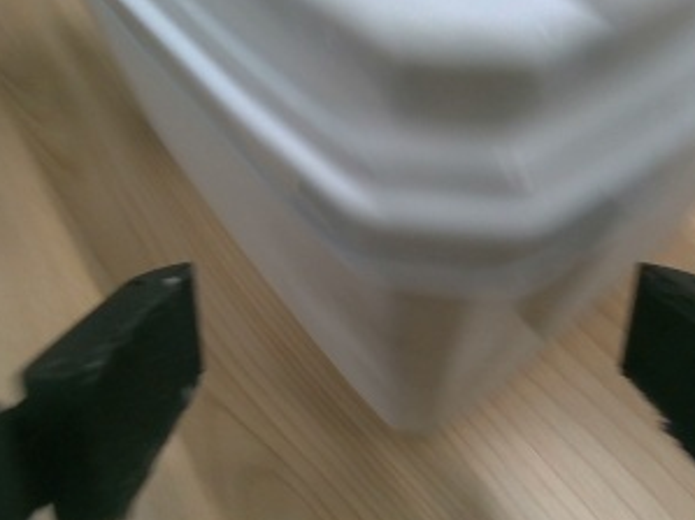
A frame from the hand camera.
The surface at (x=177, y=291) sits 9 centimeters from the camera.
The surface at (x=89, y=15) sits 32 centimeters from the camera.
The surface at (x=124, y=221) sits 23 centimeters from the camera.
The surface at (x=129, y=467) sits 7 centimeters from the camera.
